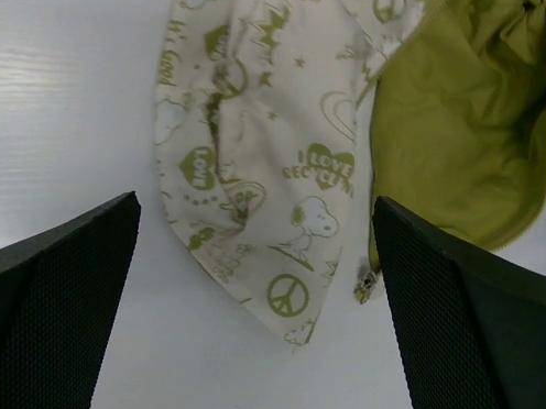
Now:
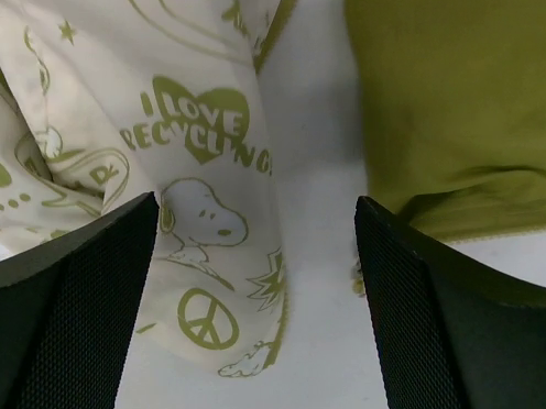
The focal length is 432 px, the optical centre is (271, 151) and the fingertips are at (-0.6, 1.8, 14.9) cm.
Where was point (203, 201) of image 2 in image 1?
[319, 210]
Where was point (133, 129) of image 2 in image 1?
[291, 167]
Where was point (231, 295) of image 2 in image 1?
[310, 275]
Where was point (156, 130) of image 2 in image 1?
[303, 170]
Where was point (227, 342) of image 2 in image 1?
[297, 311]
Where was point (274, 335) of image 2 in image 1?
[315, 318]
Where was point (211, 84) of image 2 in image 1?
[342, 150]
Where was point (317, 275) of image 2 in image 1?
[338, 286]
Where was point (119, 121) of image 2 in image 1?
[283, 163]
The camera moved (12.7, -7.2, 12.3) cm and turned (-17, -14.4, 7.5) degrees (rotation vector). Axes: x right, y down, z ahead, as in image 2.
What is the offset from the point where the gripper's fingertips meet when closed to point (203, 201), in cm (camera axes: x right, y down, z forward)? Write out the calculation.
Same point in image 1: (319, 210)
Lens distortion: small
With the camera's turn undone = (319, 210) rotated by (17, 14.4, -7.5) degrees = (435, 65)
Parallax in x = 435 - 203 = 232 px
Pixels from centre = 435 - 271 = 164 px
Depth = (focal length × move right - pixels from centre × move ahead) / parallax = (432 × 12.7 - 164 × 12.3) / 232 = (5486.4 - 2017.2) / 232 = 3469.2 / 232 = 15.0 cm
Right of the camera = (x - centre x) × depth / focal length = (203 - 271) × 15.0 / 432 = -2.4 cm
Down from the camera = (y - centre y) × depth / focal length = (201 - 151) × 15.0 / 432 = 1.7 cm
From the fingertips = (right, down, depth) - fingertips = (-2.4, 1.7, 15.0) - (-0.6, 1.8, 14.9) = (-1.8, -0.1, 0.1) cm
Between the fingers? yes
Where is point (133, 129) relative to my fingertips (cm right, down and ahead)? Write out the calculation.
Same point in image 1: (291, 167)
Lens distortion: small
With the camera's turn undone = (291, 167) rotated by (17, 14.4, -7.5) degrees = (400, 23)
Parallax in x = 400 - 133 = 267 px
Pixels from centre = 400 - 271 = 129 px
Depth = (focal length × move right - pixels from centre × move ahead) / parallax = (432 × 12.7 - 129 × 12.3) / 267 = (5486.4 - 1586.7) / 267 = 3899.7 / 267 = 14.6 cm
Right of the camera = (x - centre x) × depth / focal length = (133 - 271) × 14.6 / 432 = -4.7 cm
Down from the camera = (y - centre y) × depth / focal length = (129 - 151) × 14.6 / 432 = -0.7 cm
From the fingertips = (right, down, depth) - fingertips = (-4.7, -0.7, 14.6) - (-0.6, 1.8, 14.9) = (-4.1, -2.5, -0.3) cm
Between the fingers? no
